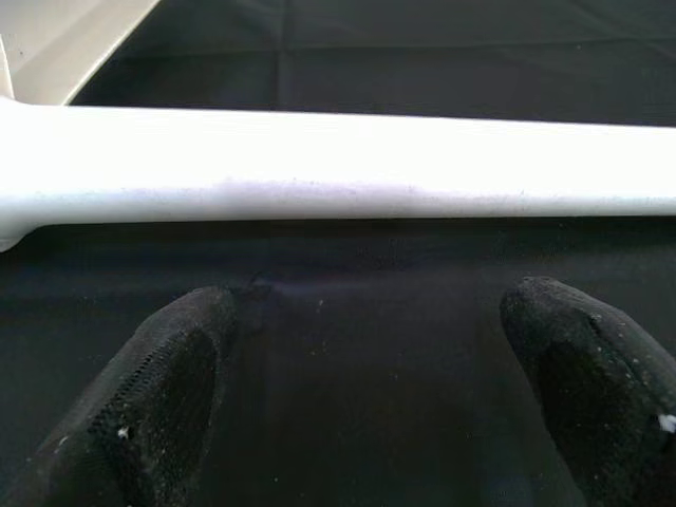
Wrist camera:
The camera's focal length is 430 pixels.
Determine whether the spot at pixel 311,133 is located at a distance greater than 300 mm from the camera. True or false? -> false
What's the distance to the spot at pixel 569,203 from the camera position in mm? -> 134 mm
how far the spot at pixel 569,203 from the spot at pixel 550,135
I need it in mm. -> 24 mm
distance from camera to the spot at pixel 33,284 in mm? -> 129 mm
Depth of the spot at pixel 550,135 from the viewer in mm? -> 139 mm
I'm wondering how far the spot at pixel 541,334 is from the spot at pixel 33,284. I need it in mm. -> 140 mm
The spot at pixel 43,349 to the spot at pixel 445,200, how far in mm? -> 122 mm
